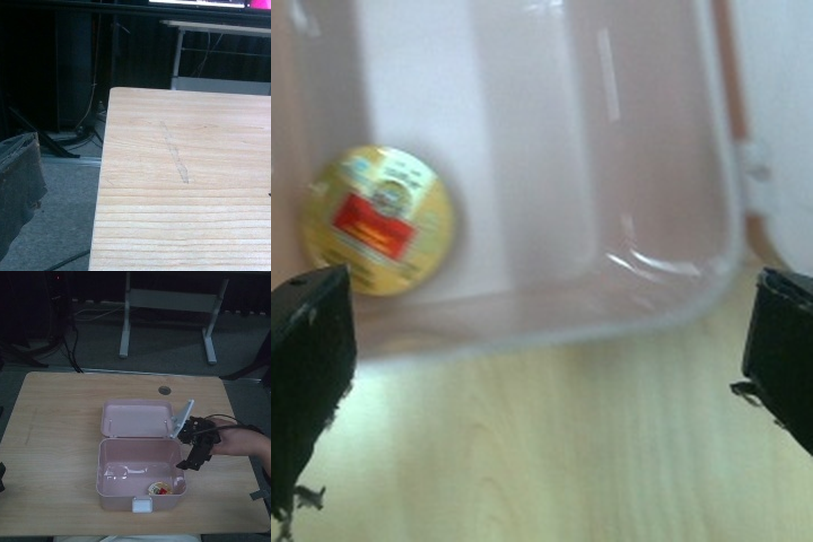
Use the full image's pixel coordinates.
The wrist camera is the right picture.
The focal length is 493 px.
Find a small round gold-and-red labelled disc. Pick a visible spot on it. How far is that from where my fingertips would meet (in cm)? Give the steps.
Where the fingertips would meet: pixel (539, 299), depth ≈ 11.2 cm
Small round gold-and-red labelled disc: pixel (378, 217), depth ≈ 24.4 cm
Ahead = object depth − fingertip depth = 24.4 − 11.2 = 13.2 cm
Right of the fingertips ≈ -6.9 cm
Down from the fingertips ≈ -3.3 cm
Straight-line distance = √(ahead² + right² + down²) = √(13.2² + (-6.9)² + (-3.3)²) = 15.3 cm
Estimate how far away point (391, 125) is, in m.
0.251
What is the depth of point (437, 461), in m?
0.261
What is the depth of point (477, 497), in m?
0.263
